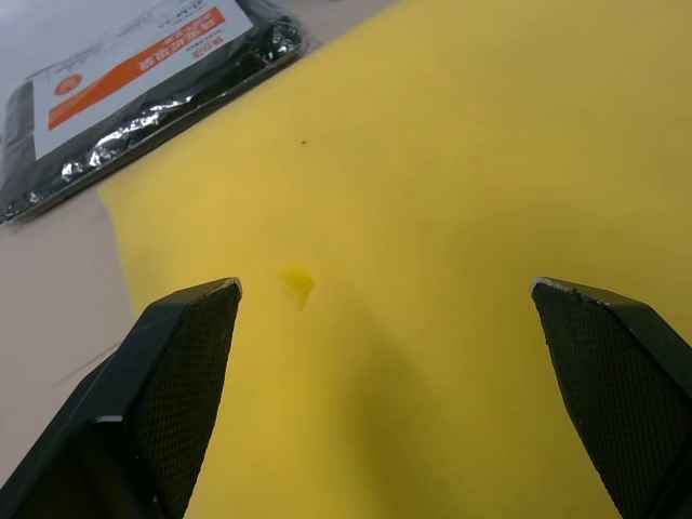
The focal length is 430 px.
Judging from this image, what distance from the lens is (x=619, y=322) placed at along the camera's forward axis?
0.069 m

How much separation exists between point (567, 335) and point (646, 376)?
0.072 ft

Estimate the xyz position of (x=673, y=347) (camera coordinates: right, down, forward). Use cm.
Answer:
(5.0, 1.4, 6.4)

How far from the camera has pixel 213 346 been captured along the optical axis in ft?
0.273

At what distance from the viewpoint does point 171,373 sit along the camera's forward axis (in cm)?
6.4

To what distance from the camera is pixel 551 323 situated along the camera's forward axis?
0.299 feet

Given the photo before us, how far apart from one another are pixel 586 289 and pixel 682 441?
34 mm

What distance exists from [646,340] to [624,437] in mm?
17

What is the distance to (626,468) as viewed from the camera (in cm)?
6.8

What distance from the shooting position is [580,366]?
0.266ft

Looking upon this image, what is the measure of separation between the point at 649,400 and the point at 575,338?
20 mm

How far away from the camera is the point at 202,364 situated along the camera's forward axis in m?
0.077

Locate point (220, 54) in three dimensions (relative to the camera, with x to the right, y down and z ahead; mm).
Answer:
(-94, -152, 325)

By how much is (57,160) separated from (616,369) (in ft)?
1.204

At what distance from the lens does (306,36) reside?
1.085 feet

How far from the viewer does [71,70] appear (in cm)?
38.9

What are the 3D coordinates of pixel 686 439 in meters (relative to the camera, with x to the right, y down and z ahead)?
(0.046, 0.025, 0.056)
